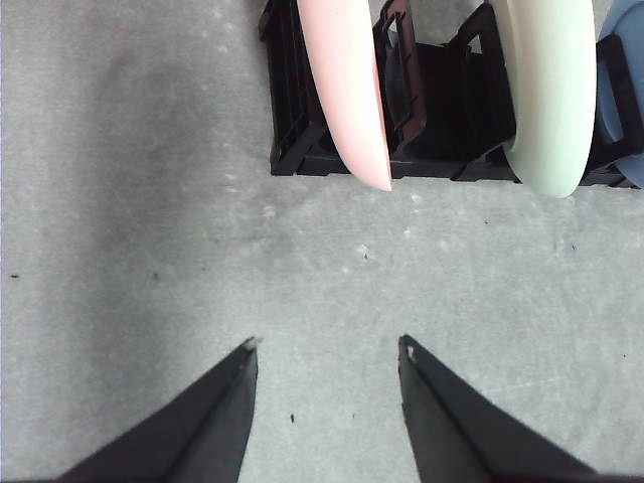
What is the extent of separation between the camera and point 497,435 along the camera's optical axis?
0.251 ft

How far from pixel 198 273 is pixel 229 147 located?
0.300ft

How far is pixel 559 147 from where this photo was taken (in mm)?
269

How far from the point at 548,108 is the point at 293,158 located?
0.156 m

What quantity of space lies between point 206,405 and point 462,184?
1.124 feet

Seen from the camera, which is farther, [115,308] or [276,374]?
[276,374]

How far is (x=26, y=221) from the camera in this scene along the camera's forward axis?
26.3 cm

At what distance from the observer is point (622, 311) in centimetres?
42.9

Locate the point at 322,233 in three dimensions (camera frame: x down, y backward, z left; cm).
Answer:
(-0.6, -33.2, 0.5)

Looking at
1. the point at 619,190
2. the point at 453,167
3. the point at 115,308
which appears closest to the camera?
the point at 115,308

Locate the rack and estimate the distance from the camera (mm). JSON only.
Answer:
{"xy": [443, 112], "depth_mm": 382}

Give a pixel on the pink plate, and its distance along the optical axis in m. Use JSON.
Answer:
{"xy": [347, 91], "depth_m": 0.218}

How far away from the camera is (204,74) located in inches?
12.78

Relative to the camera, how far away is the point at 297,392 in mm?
301

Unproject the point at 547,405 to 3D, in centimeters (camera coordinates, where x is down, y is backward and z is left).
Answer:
(13.2, -37.3, -17.7)

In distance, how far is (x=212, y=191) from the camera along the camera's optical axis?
30.8 centimetres

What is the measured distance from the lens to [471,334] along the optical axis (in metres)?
0.361

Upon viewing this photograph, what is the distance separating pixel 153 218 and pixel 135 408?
0.113 metres

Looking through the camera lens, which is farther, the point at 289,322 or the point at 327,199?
the point at 327,199
